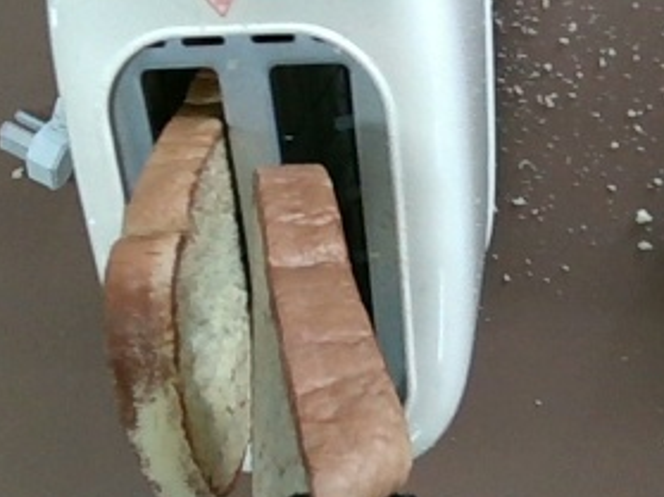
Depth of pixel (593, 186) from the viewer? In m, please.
around 0.445 m
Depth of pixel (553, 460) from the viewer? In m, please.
around 0.527 m
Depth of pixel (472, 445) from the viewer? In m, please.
around 0.533 m
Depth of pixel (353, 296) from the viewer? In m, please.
around 0.192 m
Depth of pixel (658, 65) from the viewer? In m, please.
around 0.411 m
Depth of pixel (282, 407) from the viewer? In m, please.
around 0.191 m
